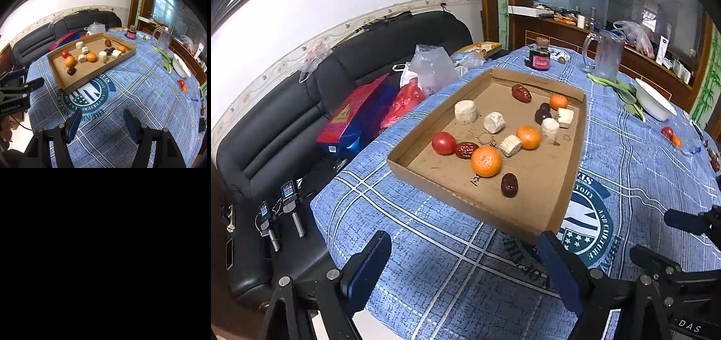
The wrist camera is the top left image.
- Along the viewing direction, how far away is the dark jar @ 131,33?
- Estimated at 35.9 cm.
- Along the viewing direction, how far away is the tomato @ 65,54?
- Estimated at 25.1 cm.
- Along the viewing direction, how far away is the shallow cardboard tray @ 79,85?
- Estimated at 19.6 cm.
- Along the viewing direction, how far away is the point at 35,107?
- Estimated at 15.8 cm.
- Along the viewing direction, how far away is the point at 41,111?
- Estimated at 15.8 cm.
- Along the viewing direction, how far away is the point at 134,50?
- Estimated at 25.9 cm.
